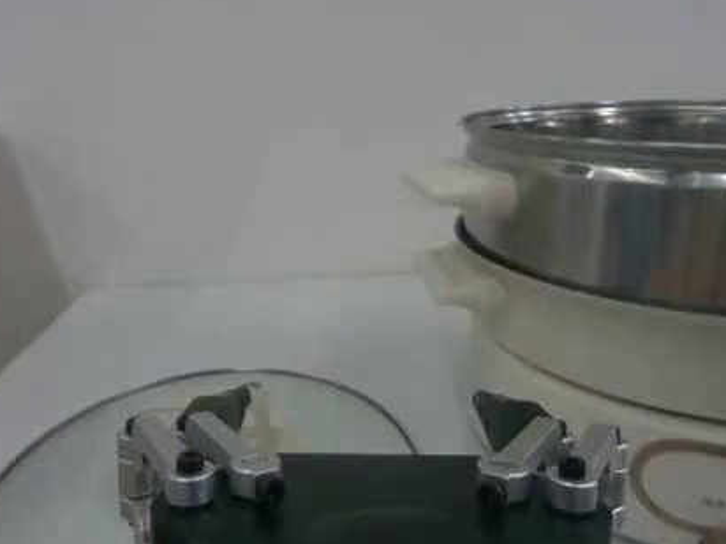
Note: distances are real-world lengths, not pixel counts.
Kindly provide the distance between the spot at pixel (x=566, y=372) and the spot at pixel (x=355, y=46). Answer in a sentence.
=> I get 46.7 cm.
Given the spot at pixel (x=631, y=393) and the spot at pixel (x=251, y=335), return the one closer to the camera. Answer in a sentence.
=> The nearer one is the spot at pixel (x=631, y=393).
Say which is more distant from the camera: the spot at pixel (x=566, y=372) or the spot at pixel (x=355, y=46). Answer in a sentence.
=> It's the spot at pixel (x=355, y=46).
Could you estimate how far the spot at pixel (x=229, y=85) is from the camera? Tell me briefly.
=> Maybe 66.2 cm.
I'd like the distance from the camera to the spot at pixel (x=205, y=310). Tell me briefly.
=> Depth: 65.8 cm.
